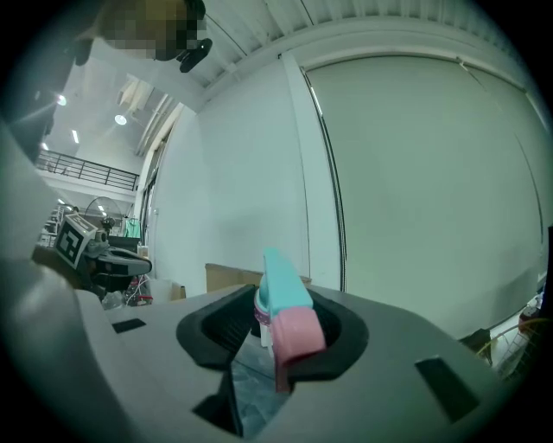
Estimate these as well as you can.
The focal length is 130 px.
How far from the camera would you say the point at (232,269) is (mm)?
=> approximately 599 mm
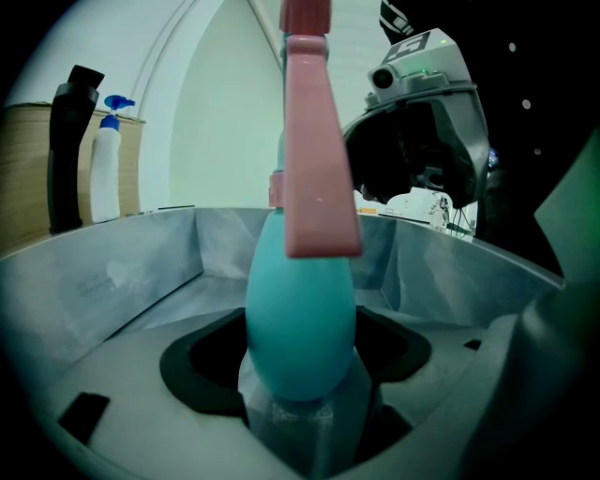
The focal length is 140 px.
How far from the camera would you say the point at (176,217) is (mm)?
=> approximately 192 mm
